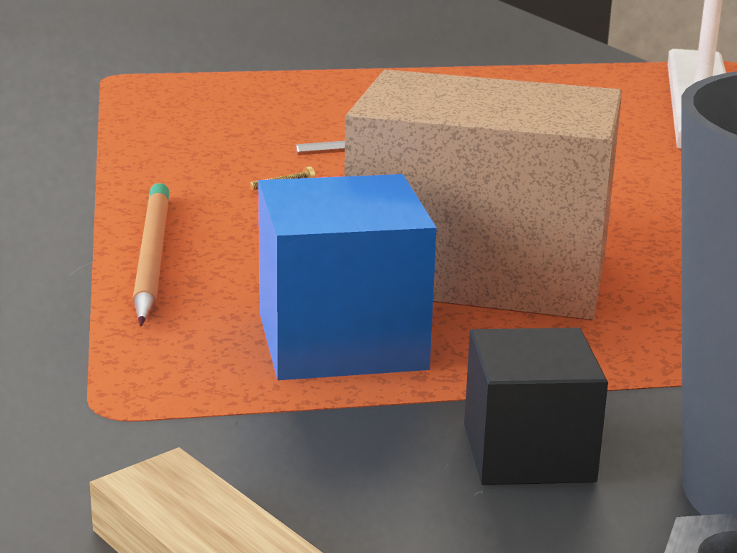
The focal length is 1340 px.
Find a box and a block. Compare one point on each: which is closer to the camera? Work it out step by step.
Box: at (499, 182), depth: about 46.0 cm
Block: at (345, 276), depth: about 41.7 cm
Compare the depths: 41.7 < 46.0
Answer: block
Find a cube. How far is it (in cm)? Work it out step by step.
Pixel: (534, 406)
Opposite edges: (535, 328), (537, 483)
Size in pixels = sqrt((537 - 535)^2 + (483 - 328)^2) = 155 px
Physical size: about 4.5 cm
Distance from the camera = focal length * physical size / size in pixels = 1340 * 4.5 / 155 = 38.9 cm
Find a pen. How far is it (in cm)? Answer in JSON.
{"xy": [151, 252], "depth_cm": 50.0}
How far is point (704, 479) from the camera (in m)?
0.358
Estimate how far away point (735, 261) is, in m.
0.321
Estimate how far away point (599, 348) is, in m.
0.454
